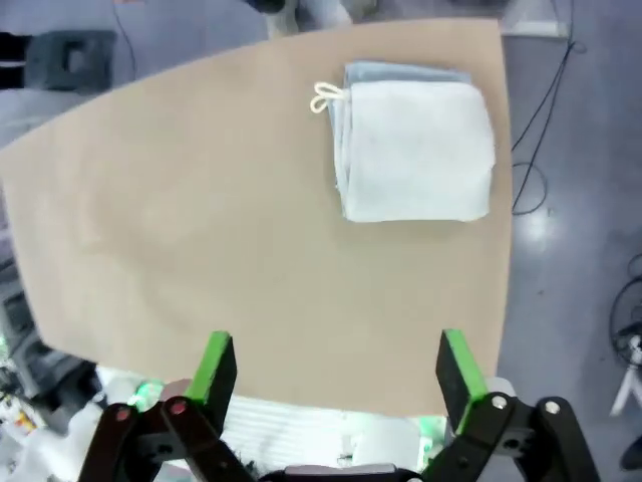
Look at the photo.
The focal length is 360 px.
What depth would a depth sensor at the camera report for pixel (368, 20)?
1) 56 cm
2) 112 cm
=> 2
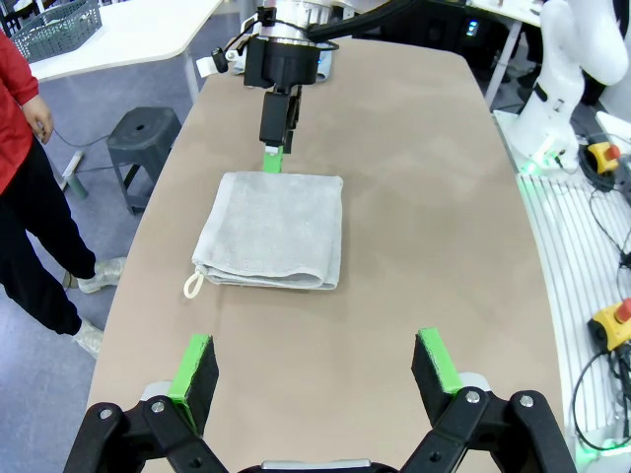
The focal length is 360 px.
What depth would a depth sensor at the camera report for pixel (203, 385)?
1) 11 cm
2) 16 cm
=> 1
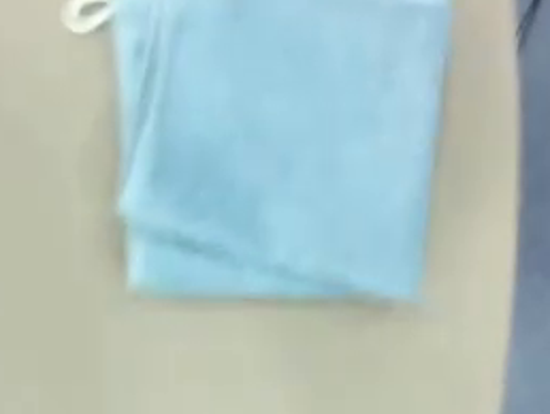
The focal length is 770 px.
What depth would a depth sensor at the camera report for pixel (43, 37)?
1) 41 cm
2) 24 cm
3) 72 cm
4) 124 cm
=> 1
